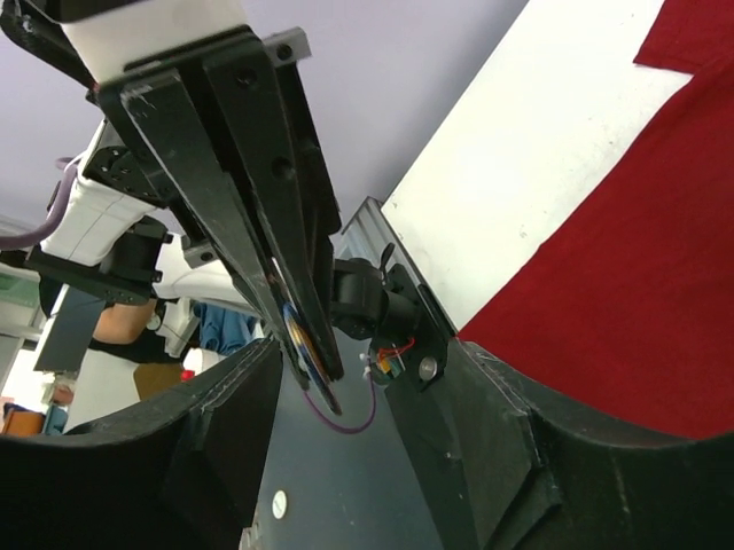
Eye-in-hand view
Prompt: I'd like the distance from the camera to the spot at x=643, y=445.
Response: Its depth is about 6 cm.

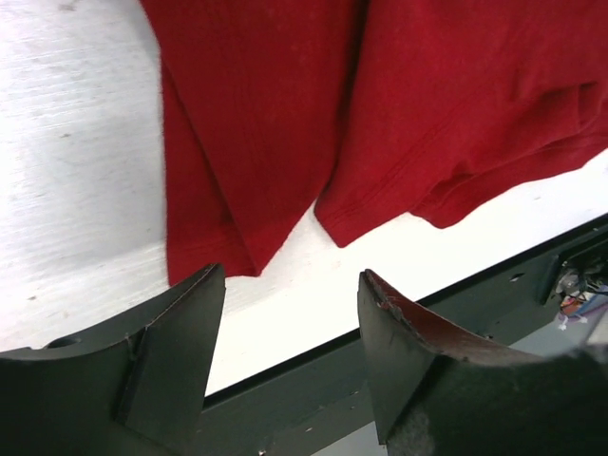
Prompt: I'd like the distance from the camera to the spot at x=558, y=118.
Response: Its depth is about 22 cm.

